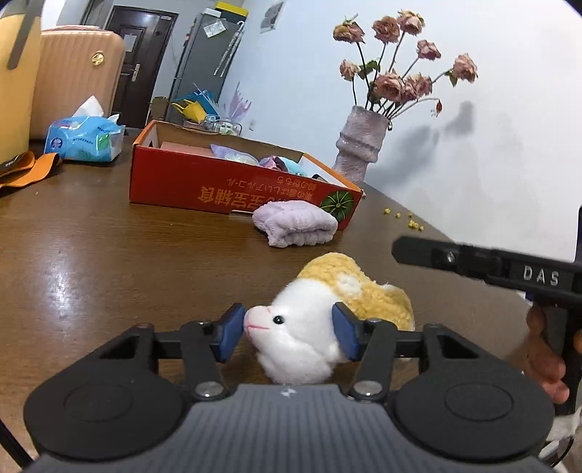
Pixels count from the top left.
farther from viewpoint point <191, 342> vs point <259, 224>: point <259, 224>
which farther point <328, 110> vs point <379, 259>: point <328, 110>
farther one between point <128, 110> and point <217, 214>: point <128, 110>
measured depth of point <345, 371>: 175 mm
